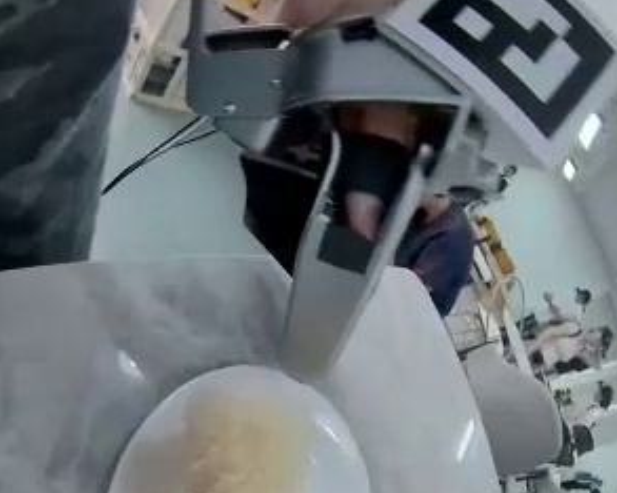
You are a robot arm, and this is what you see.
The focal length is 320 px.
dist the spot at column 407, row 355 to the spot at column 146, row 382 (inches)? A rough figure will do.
roughly 10 inches
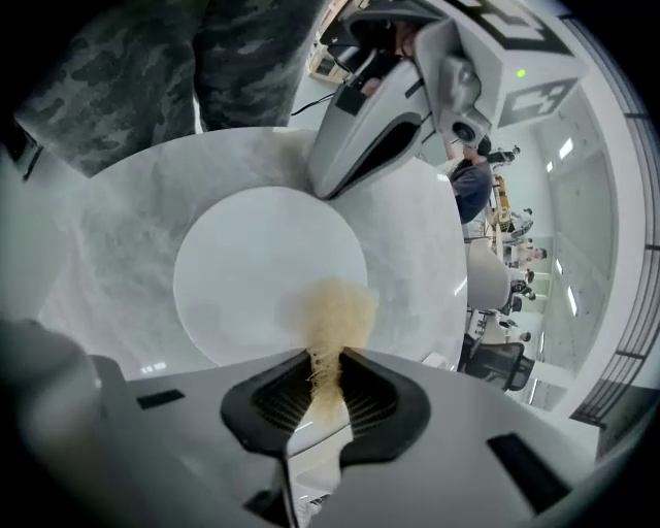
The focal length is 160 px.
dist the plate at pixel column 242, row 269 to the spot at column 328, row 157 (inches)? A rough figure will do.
roughly 4 inches
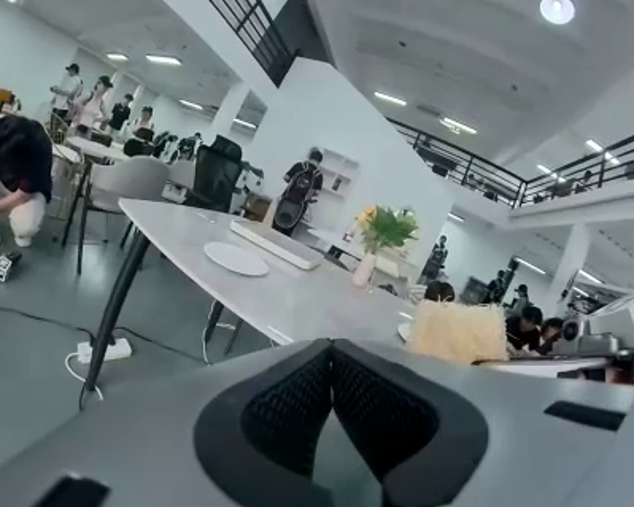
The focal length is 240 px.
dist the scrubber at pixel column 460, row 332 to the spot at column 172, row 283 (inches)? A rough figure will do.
roughly 71 inches
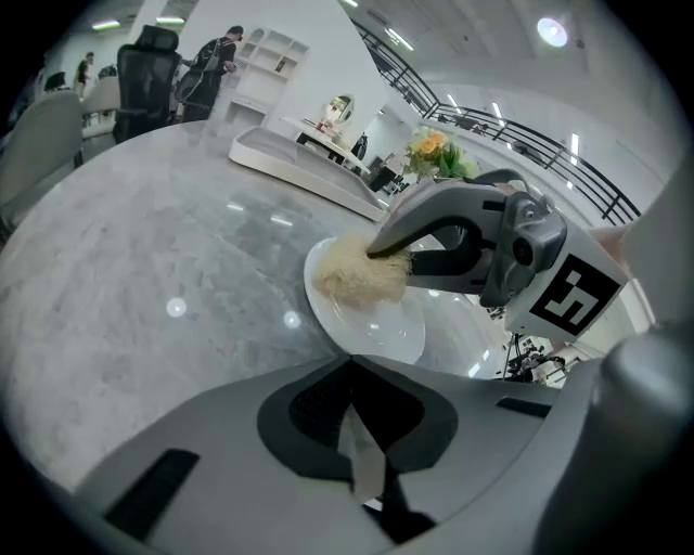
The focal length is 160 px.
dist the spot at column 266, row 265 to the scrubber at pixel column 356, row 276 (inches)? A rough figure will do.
roughly 3 inches
